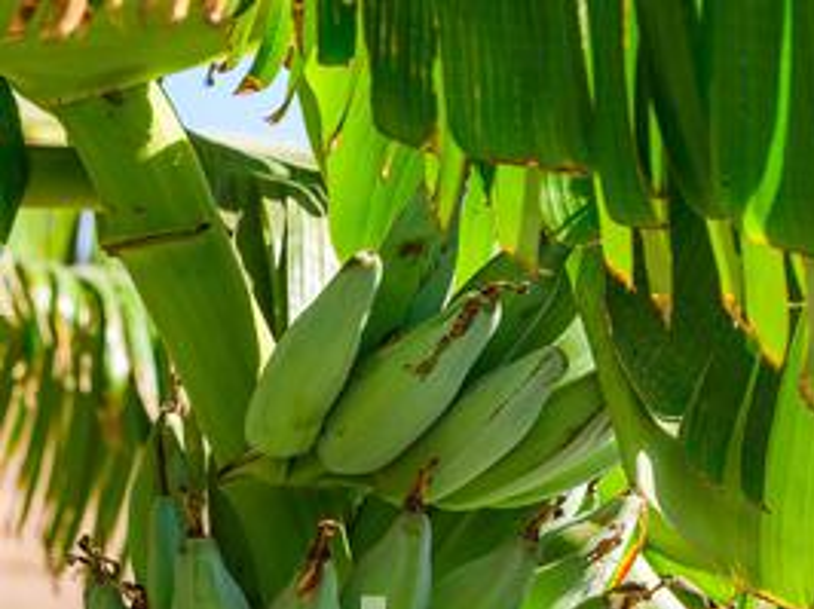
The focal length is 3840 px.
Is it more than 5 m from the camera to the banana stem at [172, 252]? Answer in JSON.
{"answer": false}
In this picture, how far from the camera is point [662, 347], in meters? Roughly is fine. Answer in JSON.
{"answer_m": 2.13}
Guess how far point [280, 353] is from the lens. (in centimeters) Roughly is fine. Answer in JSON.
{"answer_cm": 208}
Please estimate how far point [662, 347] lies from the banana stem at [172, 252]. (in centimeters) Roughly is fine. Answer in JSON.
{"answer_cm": 28}
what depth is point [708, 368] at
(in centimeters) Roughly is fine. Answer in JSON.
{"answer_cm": 214}
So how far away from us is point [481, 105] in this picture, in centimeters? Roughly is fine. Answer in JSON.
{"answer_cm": 195}
